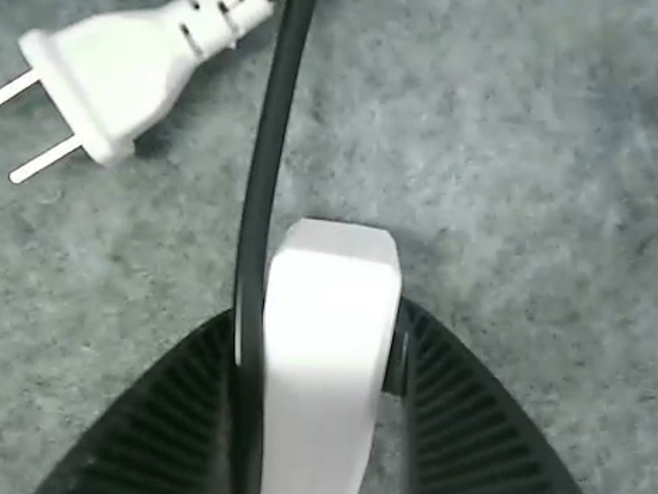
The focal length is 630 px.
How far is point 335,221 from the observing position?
12.5cm

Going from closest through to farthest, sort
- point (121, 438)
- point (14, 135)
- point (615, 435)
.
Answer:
point (121, 438) → point (14, 135) → point (615, 435)

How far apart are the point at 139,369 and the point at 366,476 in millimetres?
54

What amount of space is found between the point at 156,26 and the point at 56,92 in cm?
1.9

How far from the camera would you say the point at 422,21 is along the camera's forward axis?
0.379 ft

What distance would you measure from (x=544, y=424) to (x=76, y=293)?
0.338ft

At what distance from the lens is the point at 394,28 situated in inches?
4.55

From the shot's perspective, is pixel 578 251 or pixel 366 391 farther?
pixel 578 251

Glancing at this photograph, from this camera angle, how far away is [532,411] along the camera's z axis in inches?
5.56

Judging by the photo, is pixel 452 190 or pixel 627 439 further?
pixel 627 439

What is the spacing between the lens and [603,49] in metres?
0.12

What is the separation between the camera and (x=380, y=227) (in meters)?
0.13

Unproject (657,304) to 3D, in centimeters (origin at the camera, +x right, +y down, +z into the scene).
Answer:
(7.2, 1.3, 13.6)

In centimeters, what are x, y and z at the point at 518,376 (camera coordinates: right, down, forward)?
(4.1, 2.8, 13.8)

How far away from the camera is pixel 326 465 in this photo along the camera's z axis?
11.4 cm

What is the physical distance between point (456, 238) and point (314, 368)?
1.61 inches

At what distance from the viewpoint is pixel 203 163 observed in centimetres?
12.0

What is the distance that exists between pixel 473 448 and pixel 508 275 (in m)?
0.05

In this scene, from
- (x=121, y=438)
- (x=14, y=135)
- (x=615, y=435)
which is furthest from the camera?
(x=615, y=435)

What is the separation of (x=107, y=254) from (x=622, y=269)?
0.344 ft

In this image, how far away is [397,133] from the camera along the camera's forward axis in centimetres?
12.1

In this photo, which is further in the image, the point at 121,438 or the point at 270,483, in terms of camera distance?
the point at 270,483

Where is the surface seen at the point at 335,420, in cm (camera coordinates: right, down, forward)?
(0.1, 3.0, 11.1)
